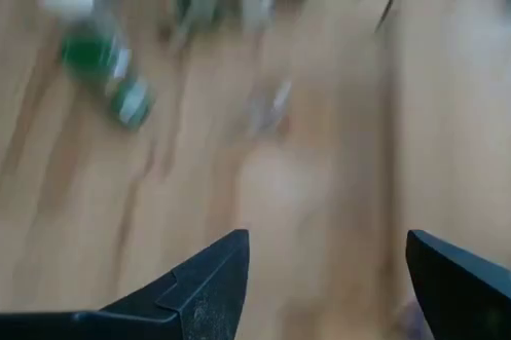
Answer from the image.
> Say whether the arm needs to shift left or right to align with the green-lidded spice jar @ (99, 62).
Left
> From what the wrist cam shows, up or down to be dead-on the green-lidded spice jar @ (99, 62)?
Up
